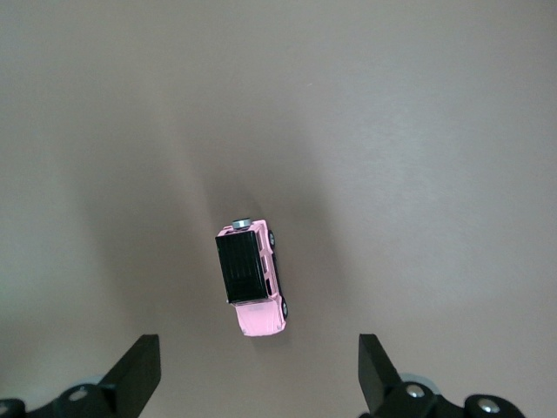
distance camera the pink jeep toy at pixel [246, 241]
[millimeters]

The distance between the lens and the pink jeep toy at pixel [246, 241] is 336 millimeters.

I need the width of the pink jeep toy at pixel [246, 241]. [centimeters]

The real-world width of the pink jeep toy at pixel [246, 241] is close to 5.9 centimeters.

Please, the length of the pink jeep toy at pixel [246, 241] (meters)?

The longest visible dimension of the pink jeep toy at pixel [246, 241] is 0.125 meters.

